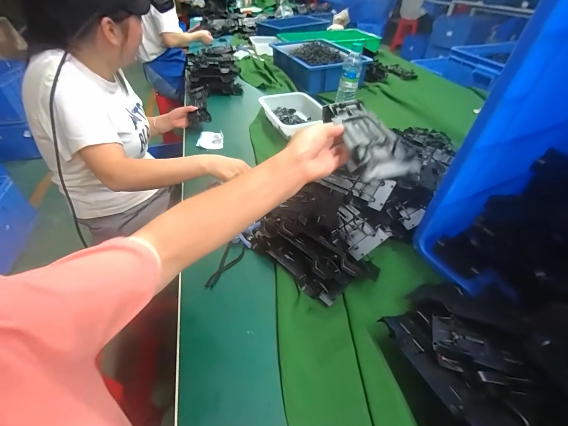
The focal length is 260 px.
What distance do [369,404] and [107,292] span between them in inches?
13.21

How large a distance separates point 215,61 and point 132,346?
1124mm

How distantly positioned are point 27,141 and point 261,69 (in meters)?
1.86

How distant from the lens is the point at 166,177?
0.59m

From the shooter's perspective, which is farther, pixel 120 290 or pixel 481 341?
pixel 481 341

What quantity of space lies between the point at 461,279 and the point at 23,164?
2.74m

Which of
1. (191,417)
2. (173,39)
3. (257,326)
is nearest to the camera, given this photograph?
(191,417)

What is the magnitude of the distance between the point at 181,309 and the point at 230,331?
91 mm

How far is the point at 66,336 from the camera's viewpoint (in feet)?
0.69

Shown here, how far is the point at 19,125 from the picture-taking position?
1849 millimetres

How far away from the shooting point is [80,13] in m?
0.57

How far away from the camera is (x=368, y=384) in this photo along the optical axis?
13.84 inches

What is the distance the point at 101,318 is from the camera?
0.781 ft

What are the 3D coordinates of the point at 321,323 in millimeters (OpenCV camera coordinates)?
(60, 175, 416)

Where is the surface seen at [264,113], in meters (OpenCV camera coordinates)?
(-0.067, -0.352, 0.924)

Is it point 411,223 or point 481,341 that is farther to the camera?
point 411,223

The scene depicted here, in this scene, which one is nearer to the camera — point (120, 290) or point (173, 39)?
point (120, 290)

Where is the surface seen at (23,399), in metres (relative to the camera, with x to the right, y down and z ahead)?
(-0.170, 0.121, 0.170)

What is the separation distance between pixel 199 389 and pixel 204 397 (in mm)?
13

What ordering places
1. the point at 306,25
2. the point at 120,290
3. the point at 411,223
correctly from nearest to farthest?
the point at 120,290 < the point at 411,223 < the point at 306,25

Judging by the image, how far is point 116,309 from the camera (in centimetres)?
25.3

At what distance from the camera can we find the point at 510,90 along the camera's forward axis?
31.6cm

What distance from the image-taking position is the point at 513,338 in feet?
1.08
